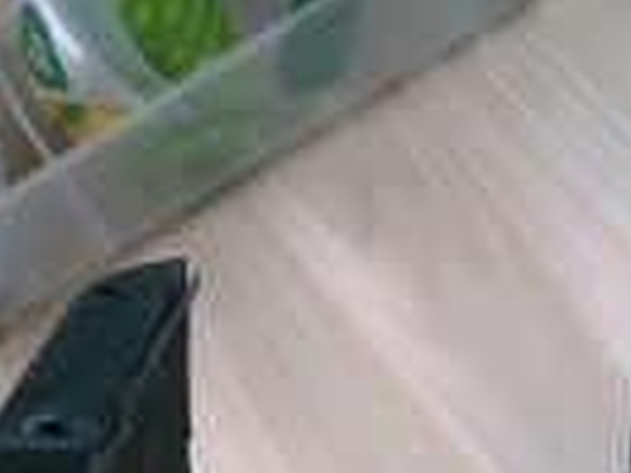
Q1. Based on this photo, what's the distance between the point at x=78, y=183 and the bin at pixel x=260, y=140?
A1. Approximately 57 mm

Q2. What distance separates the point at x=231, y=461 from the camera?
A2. Approximately 264 mm

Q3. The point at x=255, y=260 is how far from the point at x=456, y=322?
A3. Approximately 64 mm

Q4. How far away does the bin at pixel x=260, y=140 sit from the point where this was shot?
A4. Approximately 308 mm

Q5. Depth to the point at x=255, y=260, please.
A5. Approximately 299 mm

